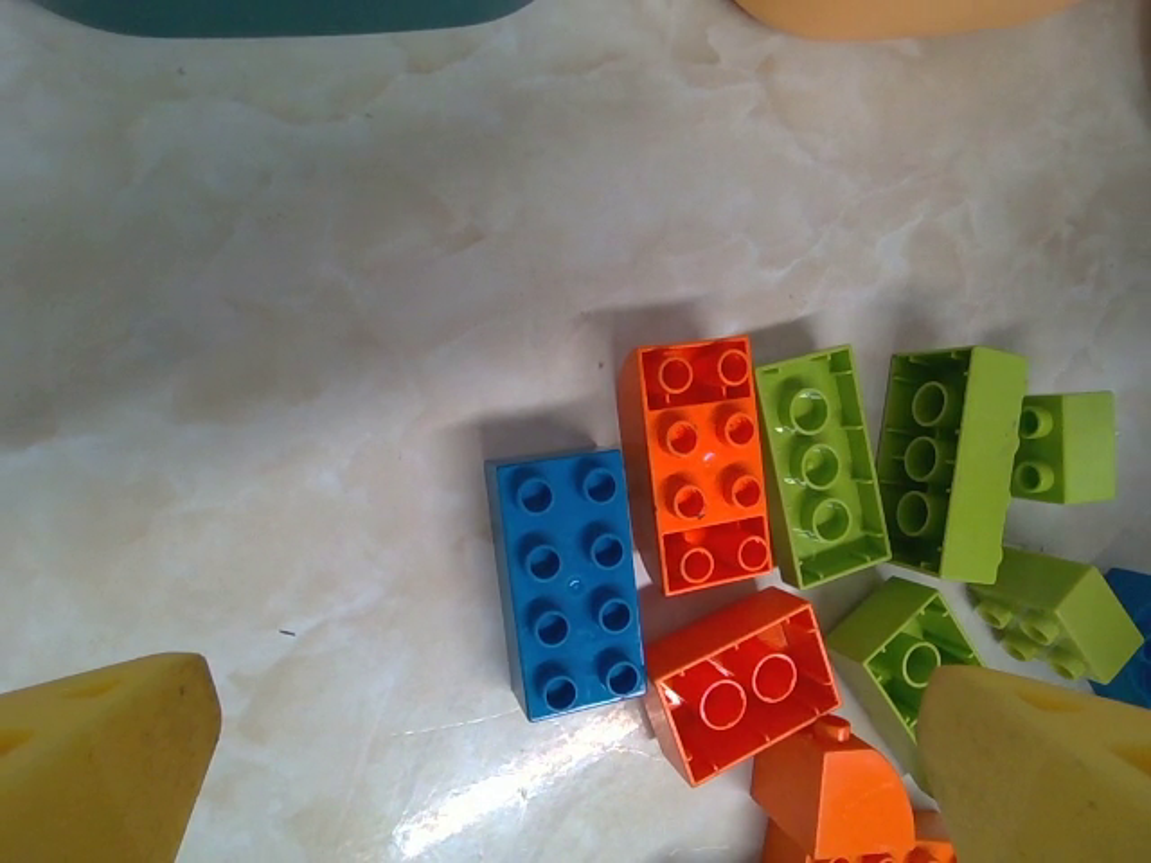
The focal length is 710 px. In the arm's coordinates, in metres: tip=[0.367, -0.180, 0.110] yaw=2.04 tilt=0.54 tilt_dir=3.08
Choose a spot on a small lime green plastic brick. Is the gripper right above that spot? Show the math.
Small lime green plastic brick: pixel (1052, 610)
Where the gripper would land: (461, 571)
Gap right in the image: about 0.163 m
Gap up in the image: about -0.012 m
Image right, in the arm's axes = (cos(yaw), sin(yaw)) = (cos(2.04), sin(2.04)) = (-0.452, 0.892)
Image up, in the arm's axes = (-sin(yaw), cos(yaw)) = (-0.892, -0.452)
Move = gap right * image right + gap up * image up = 0.163 * (-0.452, 0.892) + (-0.012) * (-0.892, -0.452) = (-0.063, 0.151) m
New position = tip + move = (0.367, -0.180) + (-0.063, 0.151) = (0.304, -0.029) m
Length of the move = sqrt((-0.063)^2 + 0.151^2) = 0.164 m
Lined up (within 0.02 m)? 0.164 >= 0.02, so no
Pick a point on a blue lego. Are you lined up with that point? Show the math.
Blue lego: pixel (562, 525)
Where the gripper would land: (461, 571)
Gap right in the image: about 0.022 m
Gap up in the image: about 0.014 m
Image right, in the arm's axes = (cos(yaw), sin(yaw)) = (cos(2.04), sin(2.04)) = (-0.452, 0.892)
Image up, in the arm's axes = (-sin(yaw), cos(yaw)) = (-0.892, -0.452)
Move = gap right * image right + gap up * image up = 0.022 * (-0.452, 0.892) + 0.014 * (-0.892, -0.452) = (-0.022, 0.013) m
New position = tip + move = (0.367, -0.180) + (-0.022, 0.013) = (0.345, -0.167) m
Length of the move = sqrt((-0.022)^2 + 0.013^2) = 0.026 m
Lined up (within 0.02 m)? 0.026 >= 0.02, so no
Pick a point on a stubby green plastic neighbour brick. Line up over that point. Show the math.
Stubby green plastic neighbour brick: pixel (824, 493)
Where the gripper would land: (461, 571)
Gap right in the image: about 0.102 m
Gap up in the image: about 0.020 m
Image right, in the arm's axes = (cos(yaw), sin(yaw)) = (cos(2.04), sin(2.04)) = (-0.452, 0.892)
Image up, in the arm's axes = (-sin(yaw), cos(yaw)) = (-0.892, -0.452)
Move = gap right * image right + gap up * image up = 0.102 * (-0.452, 0.892) + 0.020 * (-0.892, -0.452) = (-0.064, 0.082) m
New position = tip + move = (0.367, -0.180) + (-0.064, 0.082) = (0.303, -0.098) m
Length of the move = sqrt((-0.064)^2 + 0.082^2) = 0.104 m
Lined up before moving (within 0.02 m)? 0.104 >= 0.02, so no
